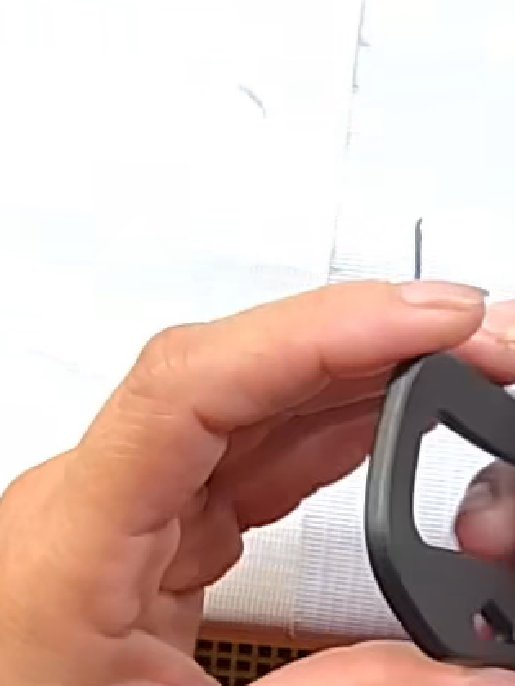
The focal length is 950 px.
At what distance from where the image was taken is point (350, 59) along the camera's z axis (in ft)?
0.806

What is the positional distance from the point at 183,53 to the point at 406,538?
16.5cm

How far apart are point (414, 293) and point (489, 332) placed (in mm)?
20

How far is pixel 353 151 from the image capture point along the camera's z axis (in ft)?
0.799

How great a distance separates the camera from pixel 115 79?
0.250m

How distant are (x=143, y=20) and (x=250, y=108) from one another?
0.038 metres

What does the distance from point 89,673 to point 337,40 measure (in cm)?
17.3

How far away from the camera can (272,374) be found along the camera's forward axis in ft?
0.417

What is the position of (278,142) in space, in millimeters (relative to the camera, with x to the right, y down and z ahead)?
(5, -51, 244)

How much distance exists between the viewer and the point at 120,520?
0.133m

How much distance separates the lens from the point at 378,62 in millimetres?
246

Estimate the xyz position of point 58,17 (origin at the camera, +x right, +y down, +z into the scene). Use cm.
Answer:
(-5.3, -8.7, 25.2)

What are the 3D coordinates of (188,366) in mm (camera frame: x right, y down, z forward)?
(-9, 3, 127)

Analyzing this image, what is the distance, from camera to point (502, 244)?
0.239 metres

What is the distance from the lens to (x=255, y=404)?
12.8 centimetres

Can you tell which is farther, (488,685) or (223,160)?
(223,160)

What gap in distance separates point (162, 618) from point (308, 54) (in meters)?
0.147

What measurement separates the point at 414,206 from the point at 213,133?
5.5 centimetres

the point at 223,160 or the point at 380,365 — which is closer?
the point at 380,365

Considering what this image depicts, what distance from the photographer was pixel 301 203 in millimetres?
241
